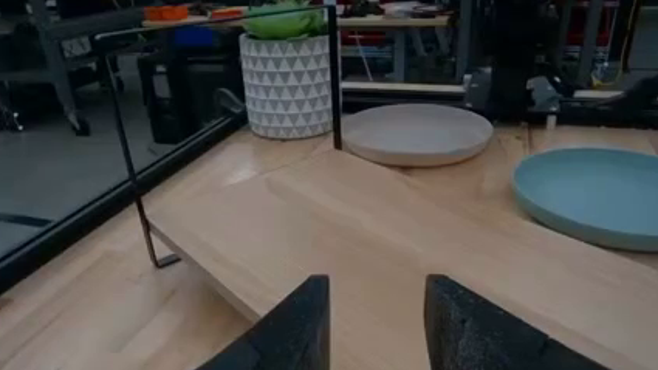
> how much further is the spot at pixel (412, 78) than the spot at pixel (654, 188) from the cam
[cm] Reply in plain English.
Depth difference is 266 cm.
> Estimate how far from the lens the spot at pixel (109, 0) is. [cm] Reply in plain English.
I'd say 379 cm.
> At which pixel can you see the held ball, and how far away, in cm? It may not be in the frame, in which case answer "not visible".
not visible
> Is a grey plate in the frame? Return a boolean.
True
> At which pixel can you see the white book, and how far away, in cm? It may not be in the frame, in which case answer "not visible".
not visible
